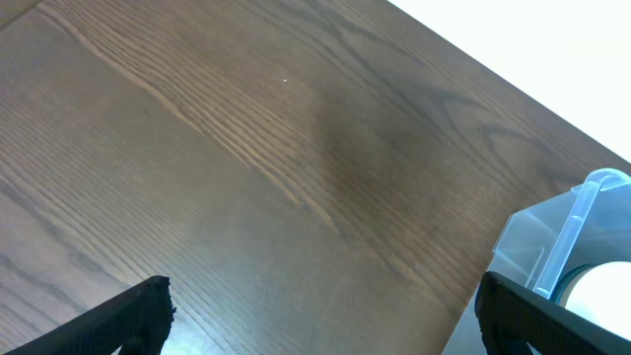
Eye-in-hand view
Project the fingertip-to-container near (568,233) vector onto the approach axis: how long is it, in cm?
=> 16.7 centimetres
